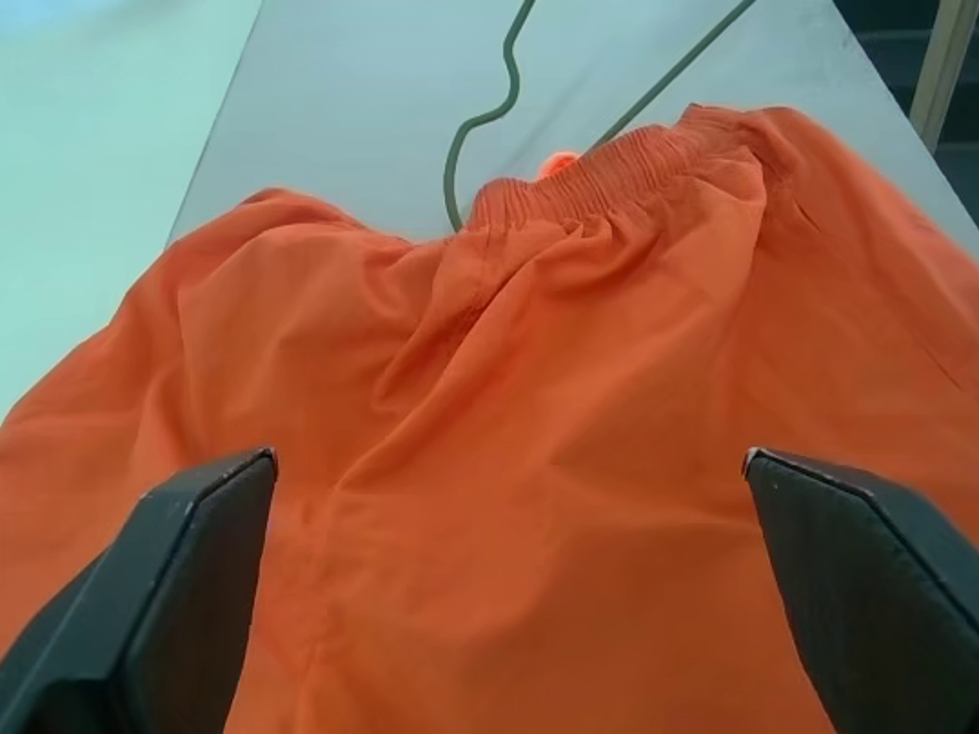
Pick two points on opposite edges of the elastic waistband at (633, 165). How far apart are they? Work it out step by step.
Physical span ≈ 12.0 cm
Edges: (467, 228), (731, 129)
Span in pixels = √((731 − 467)² + (228 − 129)²) = 282 px
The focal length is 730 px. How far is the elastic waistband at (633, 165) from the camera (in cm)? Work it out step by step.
Distance = focal length × physical span ÷ span in pixels = 730 × 12.0 ÷ 282 = 31.1 cm
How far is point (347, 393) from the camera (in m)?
0.298
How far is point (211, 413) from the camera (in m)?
0.309
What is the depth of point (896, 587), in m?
0.071
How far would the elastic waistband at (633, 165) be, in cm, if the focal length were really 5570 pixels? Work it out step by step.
Distance = focal length × physical span ÷ span in pixels = 5570 × 12.0 ÷ 282 = 237.0 cm
